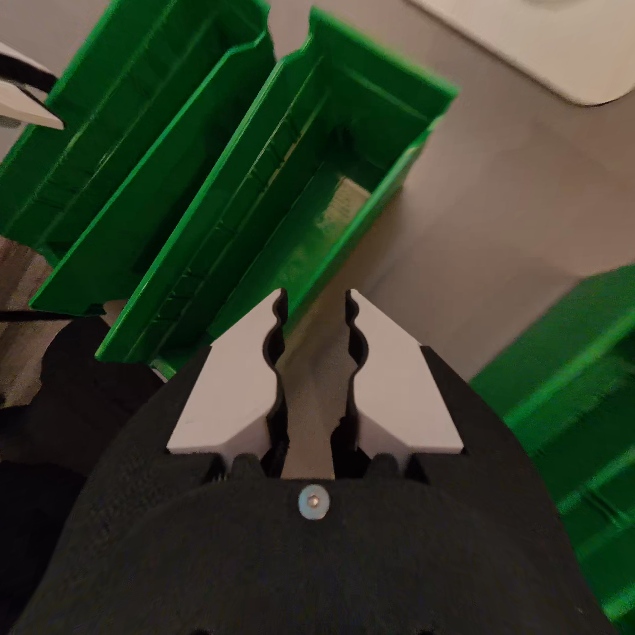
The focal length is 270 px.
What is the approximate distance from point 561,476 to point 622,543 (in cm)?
4.9

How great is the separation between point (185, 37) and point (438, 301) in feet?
1.014

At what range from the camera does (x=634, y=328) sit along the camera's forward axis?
0.215 metres

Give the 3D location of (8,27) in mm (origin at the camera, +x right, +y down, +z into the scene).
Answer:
(-394, -370, 340)

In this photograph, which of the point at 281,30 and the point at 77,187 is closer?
the point at 77,187

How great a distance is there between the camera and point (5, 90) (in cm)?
17.6

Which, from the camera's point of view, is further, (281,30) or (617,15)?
(281,30)

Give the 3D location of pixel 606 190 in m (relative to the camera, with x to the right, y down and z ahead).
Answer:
(0.237, -0.104, 0.219)

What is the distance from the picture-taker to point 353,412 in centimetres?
7.5

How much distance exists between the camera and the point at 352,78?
0.598 feet

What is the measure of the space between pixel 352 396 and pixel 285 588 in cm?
4.3

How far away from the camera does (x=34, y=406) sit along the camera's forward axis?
0.360m

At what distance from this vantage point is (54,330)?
1.207 m

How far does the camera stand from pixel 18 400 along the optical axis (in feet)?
4.132

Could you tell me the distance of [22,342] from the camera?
1.247 metres

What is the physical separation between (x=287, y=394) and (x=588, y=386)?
0.875ft

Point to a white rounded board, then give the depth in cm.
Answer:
[549, 51], 22.1 cm
